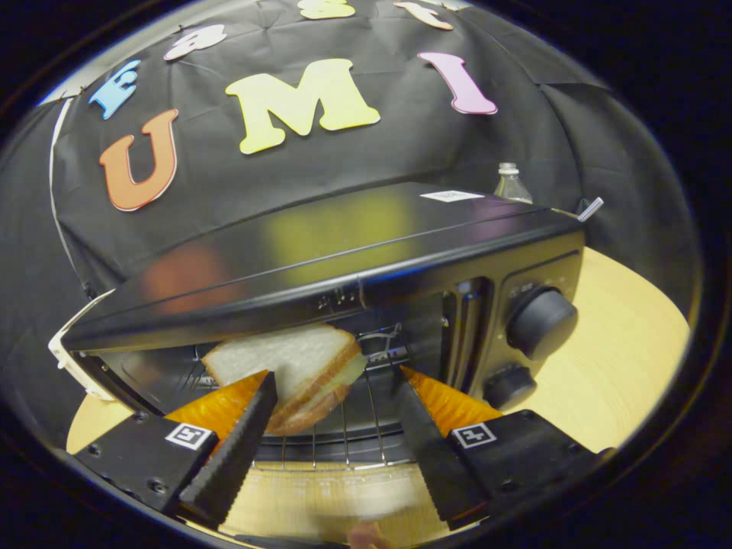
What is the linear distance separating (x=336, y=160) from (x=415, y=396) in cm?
54.2

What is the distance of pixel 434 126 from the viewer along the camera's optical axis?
50.0 cm

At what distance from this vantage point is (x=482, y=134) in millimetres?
521

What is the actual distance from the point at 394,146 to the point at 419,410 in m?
0.585

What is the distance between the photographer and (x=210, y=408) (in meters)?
0.081

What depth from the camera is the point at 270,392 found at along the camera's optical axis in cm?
11.9

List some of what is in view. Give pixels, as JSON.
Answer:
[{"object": "dropped door", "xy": [330, 496]}, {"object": "clear bottle", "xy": [512, 183]}, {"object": "wire rack", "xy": [361, 431]}, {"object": "black toaster oven", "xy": [338, 244]}]

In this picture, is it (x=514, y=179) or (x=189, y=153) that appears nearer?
(x=514, y=179)

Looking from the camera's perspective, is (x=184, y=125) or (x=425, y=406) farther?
(x=184, y=125)

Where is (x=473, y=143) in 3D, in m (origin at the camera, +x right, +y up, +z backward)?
(0.296, 0.395, -0.529)

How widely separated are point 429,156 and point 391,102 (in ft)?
0.625

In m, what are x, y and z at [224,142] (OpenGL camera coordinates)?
(-0.320, 0.369, -0.442)

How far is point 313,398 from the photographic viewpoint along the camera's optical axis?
135 mm

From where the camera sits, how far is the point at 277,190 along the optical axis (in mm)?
500

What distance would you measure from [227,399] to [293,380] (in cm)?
4.8

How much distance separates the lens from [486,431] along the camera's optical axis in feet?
0.213

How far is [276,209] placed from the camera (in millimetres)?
510
